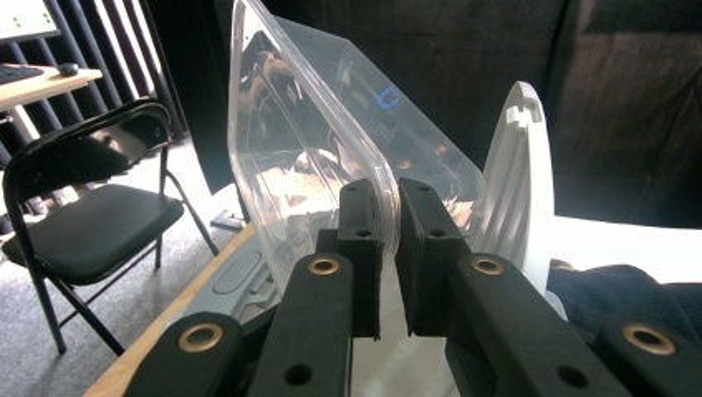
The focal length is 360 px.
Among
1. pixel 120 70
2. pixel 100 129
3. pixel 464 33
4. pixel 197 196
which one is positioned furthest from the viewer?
pixel 120 70

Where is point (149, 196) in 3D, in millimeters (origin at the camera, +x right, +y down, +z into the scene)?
(-633, -10, 1125)

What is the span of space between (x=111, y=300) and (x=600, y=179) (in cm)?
182.7

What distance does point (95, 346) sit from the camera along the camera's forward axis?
118.6 cm

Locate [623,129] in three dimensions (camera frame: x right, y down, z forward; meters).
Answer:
(0.859, -0.220, 1.125)

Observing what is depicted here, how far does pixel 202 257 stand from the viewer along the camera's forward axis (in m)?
1.522

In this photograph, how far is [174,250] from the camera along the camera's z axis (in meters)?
1.572

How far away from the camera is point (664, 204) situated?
122.2 cm

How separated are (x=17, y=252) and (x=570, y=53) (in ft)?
5.316

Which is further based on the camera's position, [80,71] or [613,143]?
[80,71]

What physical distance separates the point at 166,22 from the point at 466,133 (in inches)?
43.65

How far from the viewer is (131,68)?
81.62 inches

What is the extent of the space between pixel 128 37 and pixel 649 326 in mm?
2525

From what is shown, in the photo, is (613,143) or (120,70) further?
(120,70)

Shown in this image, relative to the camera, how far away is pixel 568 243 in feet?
4.057

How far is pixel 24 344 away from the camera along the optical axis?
1.212 meters

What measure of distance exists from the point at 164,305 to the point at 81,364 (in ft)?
0.933

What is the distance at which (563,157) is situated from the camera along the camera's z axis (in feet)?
4.011

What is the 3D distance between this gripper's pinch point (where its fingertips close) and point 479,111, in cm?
124.8

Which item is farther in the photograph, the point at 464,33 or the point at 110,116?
the point at 464,33

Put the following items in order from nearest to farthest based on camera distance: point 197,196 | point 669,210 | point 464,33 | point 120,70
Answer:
point 464,33 → point 669,210 → point 197,196 → point 120,70

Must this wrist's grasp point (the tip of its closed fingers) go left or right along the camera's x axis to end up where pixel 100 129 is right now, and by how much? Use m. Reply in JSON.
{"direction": "left", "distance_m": 0.573}

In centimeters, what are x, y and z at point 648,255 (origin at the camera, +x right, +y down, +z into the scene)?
(98.0, 18.6, 117.6)

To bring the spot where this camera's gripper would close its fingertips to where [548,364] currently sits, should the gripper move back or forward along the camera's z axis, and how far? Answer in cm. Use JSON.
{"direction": "back", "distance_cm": 6.3}

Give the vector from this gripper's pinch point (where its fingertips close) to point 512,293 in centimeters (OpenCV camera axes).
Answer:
(1.9, 1.0, -4.9)

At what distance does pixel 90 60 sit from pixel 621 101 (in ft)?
7.854

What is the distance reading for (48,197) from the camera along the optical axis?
1.758 meters
